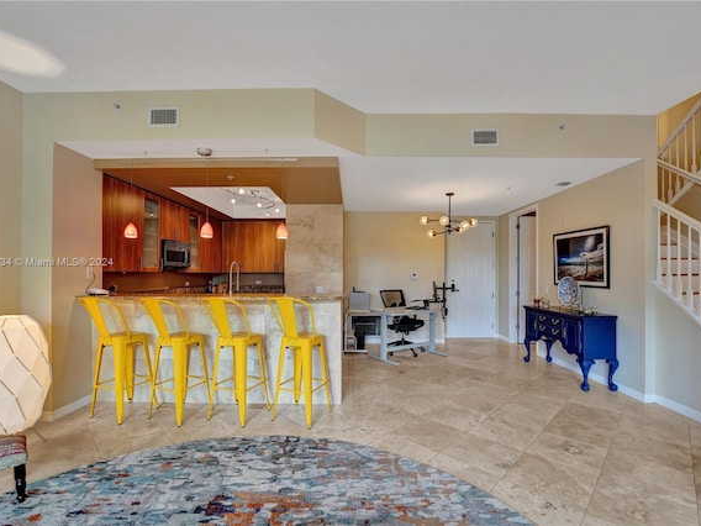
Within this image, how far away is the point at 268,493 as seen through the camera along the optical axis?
6.95 feet

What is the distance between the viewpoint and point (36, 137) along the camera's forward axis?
3.10 m

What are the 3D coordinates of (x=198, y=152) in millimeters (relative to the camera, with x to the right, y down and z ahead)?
(-1484, -1075, 3367)

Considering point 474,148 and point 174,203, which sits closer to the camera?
point 474,148

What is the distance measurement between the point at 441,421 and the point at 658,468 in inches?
58.5

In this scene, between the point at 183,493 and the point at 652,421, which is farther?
the point at 652,421

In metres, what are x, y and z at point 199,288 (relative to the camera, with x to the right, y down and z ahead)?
(-3.11, 0.52, 7.12)

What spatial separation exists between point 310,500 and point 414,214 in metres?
5.31

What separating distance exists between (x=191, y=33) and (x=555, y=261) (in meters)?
4.98

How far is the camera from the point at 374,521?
1.87m

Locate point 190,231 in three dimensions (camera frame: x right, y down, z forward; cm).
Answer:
(-279, -55, 604)

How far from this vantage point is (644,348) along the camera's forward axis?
11.7 ft

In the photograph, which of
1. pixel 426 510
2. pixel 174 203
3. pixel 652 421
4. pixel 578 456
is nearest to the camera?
pixel 426 510

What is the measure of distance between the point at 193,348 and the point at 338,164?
2.43 metres

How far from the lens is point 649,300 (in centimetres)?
354

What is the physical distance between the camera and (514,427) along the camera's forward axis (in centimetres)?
296

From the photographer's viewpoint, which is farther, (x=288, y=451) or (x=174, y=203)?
(x=174, y=203)

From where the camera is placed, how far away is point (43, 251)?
308 centimetres

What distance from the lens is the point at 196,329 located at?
11.5 ft

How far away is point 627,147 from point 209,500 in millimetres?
4699

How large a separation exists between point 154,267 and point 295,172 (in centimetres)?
263

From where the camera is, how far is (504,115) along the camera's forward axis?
345 cm

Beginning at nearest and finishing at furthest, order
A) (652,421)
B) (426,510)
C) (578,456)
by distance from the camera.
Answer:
(426,510), (578,456), (652,421)
